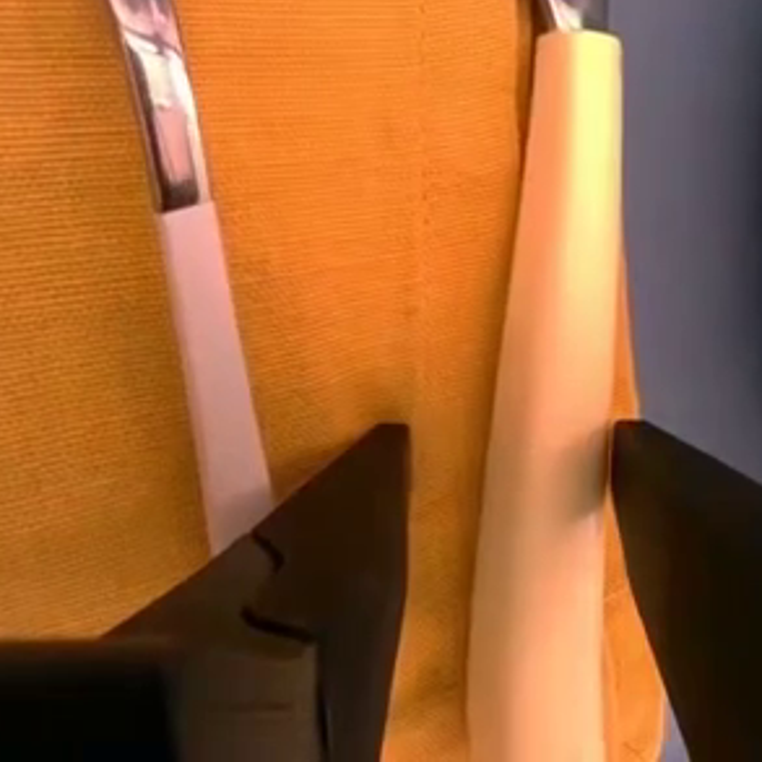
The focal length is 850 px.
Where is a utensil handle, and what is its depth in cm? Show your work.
Pixel: (534, 635)
Edge pixels: (498, 395), (610, 398)
Size in pixels = √((610 − 498)² + (398 − 395)²) = 112 px
True size ≈ 1.4 cm
Distance from the camera = focal length × true size / size in pixels = 850 × 1.4 / 112 = 10.6 cm
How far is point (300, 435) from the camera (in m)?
0.097
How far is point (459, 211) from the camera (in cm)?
10.1
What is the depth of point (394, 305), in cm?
10.0
